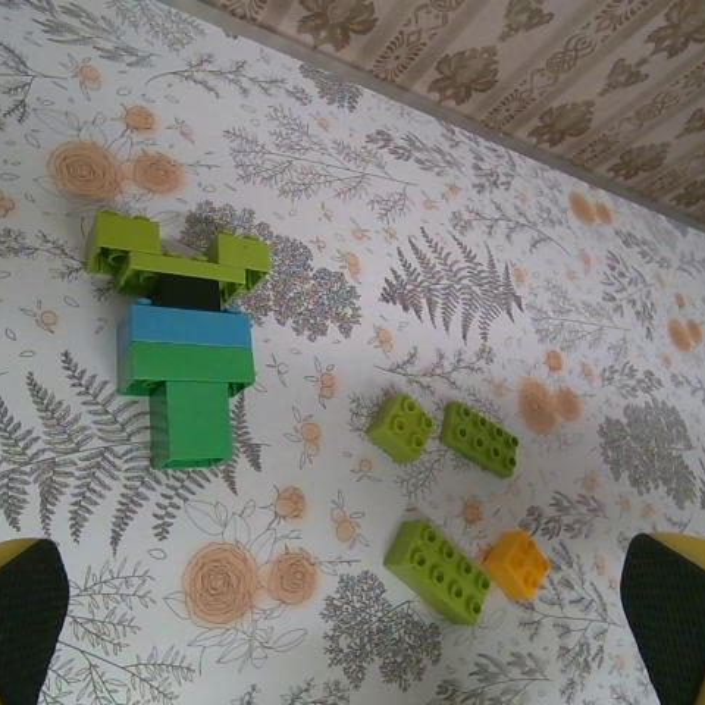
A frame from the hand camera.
If the photo were cut along a vertical line running between the small lime brick at x=401, y=426 and the toy block structure, which piece would hold the toy block structure, the right or left one?
1) left 2) right
Answer: 1
Would the orange brick at x=514, y=564 have to move leftward in the image to sit directly above or below the small lime brick at x=401, y=426?
1) no 2) yes
Answer: 2
From the camera's viewpoint, should the toy block structure be moved right or left to close the sideways gap to the long lime brick at x=436, y=570?
1) right 2) left
Answer: 1
Would turning the camera left reduce the error in centring the orange brick at x=514, y=564?
1) no 2) yes
Answer: 1
Sweeping right in the camera image, does the gripper travel toward or away from the darker lime brick at x=478, y=438?
1) away from 2) toward
Answer: 2
